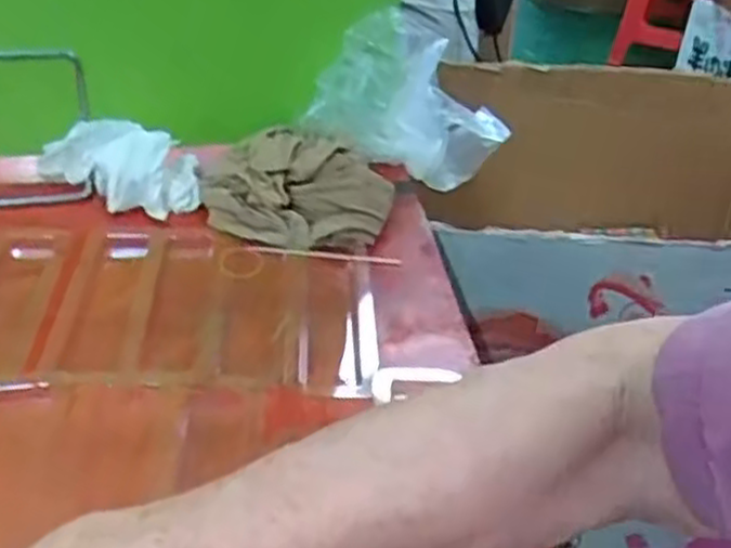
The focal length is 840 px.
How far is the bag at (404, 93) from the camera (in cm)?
61.6
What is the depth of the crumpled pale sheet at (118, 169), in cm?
55.0
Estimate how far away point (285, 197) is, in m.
0.529
